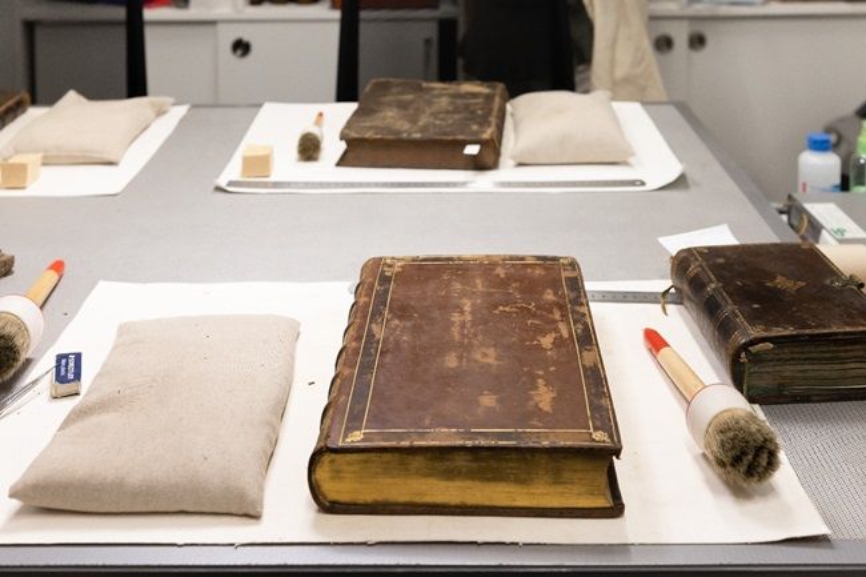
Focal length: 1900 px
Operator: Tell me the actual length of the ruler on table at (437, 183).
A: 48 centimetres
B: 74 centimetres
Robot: A
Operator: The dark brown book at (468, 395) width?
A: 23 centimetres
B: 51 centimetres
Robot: A
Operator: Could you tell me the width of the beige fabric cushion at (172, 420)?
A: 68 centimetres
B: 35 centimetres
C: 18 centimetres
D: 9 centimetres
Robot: C
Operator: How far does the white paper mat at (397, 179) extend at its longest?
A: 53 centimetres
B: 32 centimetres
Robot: A
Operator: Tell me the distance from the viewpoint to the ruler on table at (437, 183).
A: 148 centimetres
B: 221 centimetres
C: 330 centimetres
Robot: B
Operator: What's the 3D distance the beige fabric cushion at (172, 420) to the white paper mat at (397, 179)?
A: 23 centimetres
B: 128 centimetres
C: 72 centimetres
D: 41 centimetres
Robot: C
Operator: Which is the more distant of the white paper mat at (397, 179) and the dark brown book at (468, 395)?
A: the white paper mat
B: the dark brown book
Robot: A
